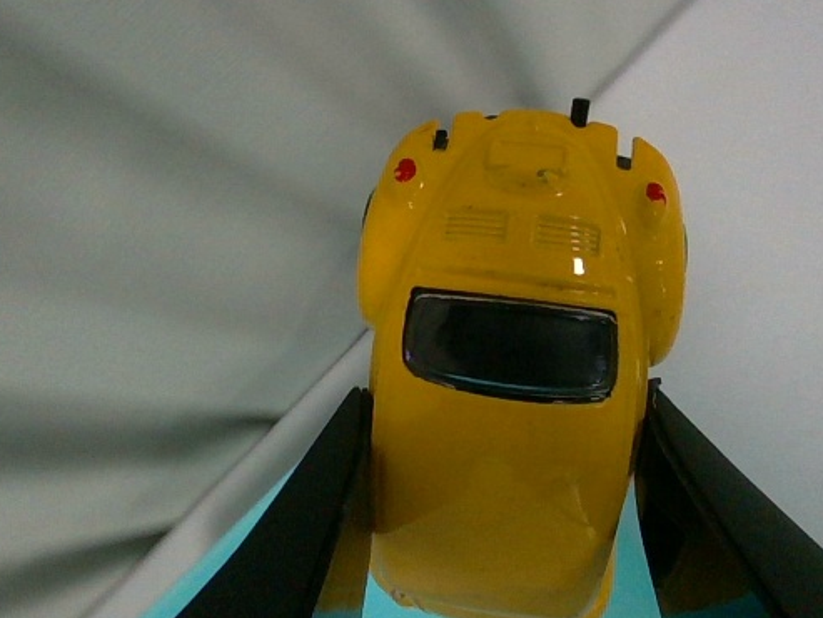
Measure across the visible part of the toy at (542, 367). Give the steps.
Actual span ≈ 3.5 cm
Opposite edges: (371, 367), (646, 367)
Apparent span = 646 − 371 = 275 px
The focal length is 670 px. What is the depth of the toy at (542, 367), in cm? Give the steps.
Distance from the camera = focal length × actual span ÷ apparent span = 670 × 3.5 ÷ 275 = 8.5 cm
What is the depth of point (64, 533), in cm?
33.6
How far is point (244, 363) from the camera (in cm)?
32.7
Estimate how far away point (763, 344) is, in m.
0.318
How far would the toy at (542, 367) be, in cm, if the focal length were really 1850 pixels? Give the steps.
Distance from the camera = focal length × actual span ÷ apparent span = 1850 × 3.5 ÷ 275 = 23.5 cm
